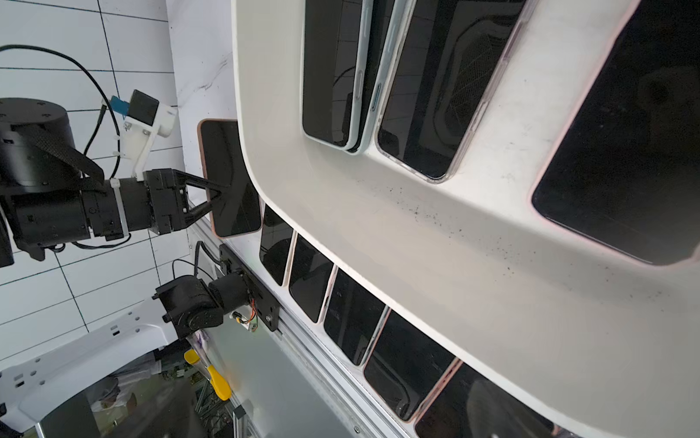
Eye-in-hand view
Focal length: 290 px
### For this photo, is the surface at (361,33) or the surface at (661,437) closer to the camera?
The surface at (661,437)

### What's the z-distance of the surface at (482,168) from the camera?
217 millimetres

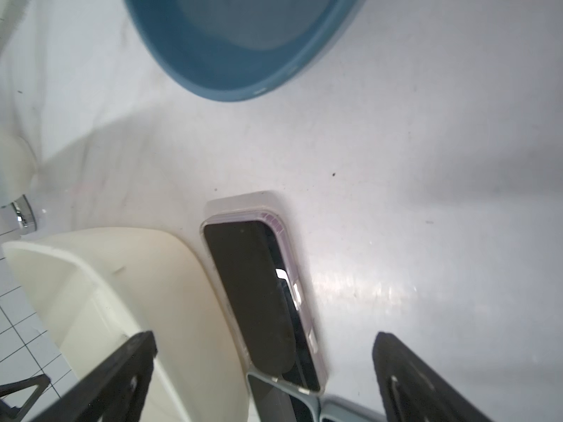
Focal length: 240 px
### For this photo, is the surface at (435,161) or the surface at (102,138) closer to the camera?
The surface at (435,161)

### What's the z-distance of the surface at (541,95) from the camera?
89 millimetres

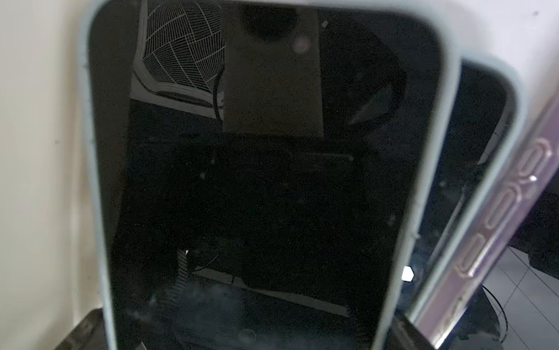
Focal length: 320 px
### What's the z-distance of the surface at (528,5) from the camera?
77 millimetres

